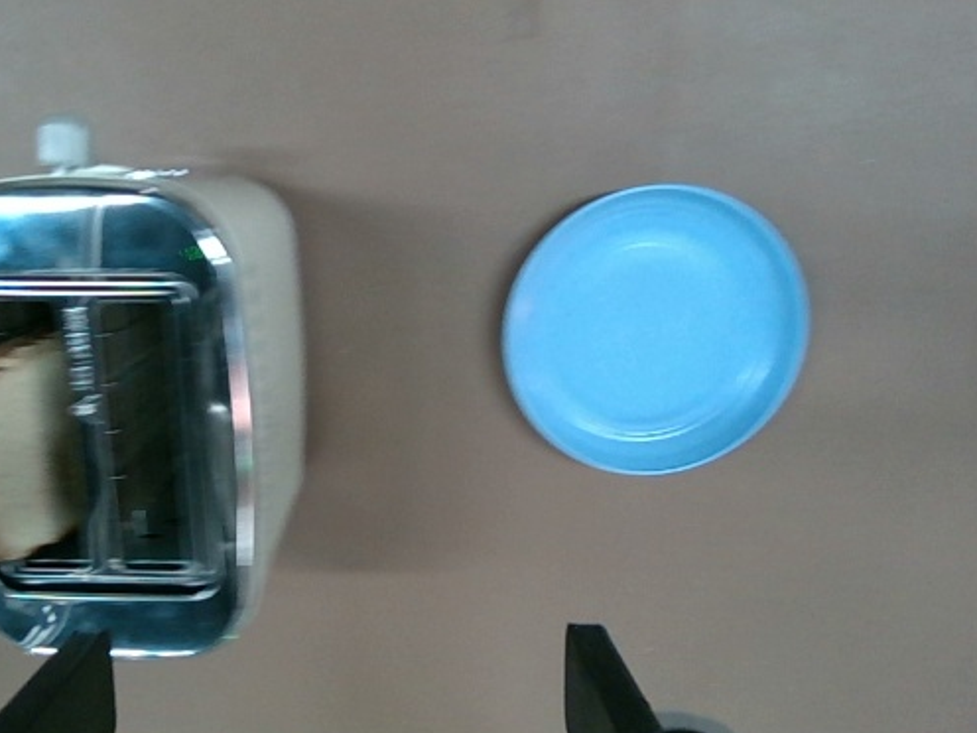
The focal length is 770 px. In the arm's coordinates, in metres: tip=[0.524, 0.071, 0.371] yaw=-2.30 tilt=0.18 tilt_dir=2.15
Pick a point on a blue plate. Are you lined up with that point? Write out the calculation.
Blue plate: pixel (656, 326)
Where the gripper would land: (402, 302)
Error right in the picture ≈ 0.173 m
Error up in the picture ≈ -0.016 m
Picture right, in the arm's axes = (cos(yaw), sin(yaw)) = (cos(-2.30), sin(-2.30)) = (-0.666, -0.746)
Picture up, in the arm's axes = (-sin(yaw), cos(yaw)) = (0.746, -0.666)
Move = error right × picture right + error up × picture up = 0.173 × (-0.666, -0.746) + (-0.016) × (0.746, -0.666) = (-0.127, -0.118) m
Goal = tip + move = (0.524, 0.071) + (-0.127, -0.118) = (0.397, -0.047) m
Length of the move = √((-0.127)² + (-0.118)²) = 0.173 m
Lined up (within 0.02 m)? 0.173 ≥ 0.02, so no
